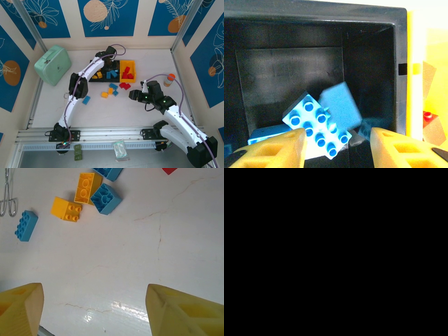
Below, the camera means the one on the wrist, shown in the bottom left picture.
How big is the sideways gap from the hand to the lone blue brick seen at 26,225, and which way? Left by 14.6 centimeters.
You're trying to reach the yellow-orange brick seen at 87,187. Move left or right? Left.
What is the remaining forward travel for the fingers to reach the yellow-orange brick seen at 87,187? About 21.1 centimeters.
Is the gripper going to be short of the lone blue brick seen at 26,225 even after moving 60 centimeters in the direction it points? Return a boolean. False
